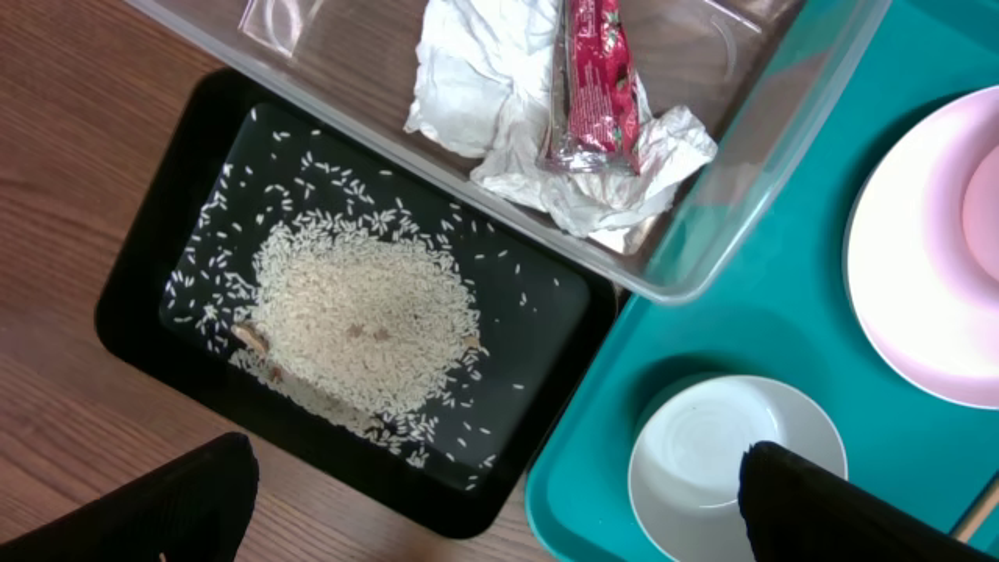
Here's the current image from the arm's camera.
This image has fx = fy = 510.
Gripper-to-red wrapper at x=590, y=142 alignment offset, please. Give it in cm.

right: 4.5 and up: 2.3

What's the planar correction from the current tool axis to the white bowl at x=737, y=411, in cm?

right: 15.1 and down: 14.3

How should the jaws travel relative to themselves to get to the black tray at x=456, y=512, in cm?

left: 2.9, down: 20.7 and forward: 15.8

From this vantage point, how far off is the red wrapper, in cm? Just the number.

25.7

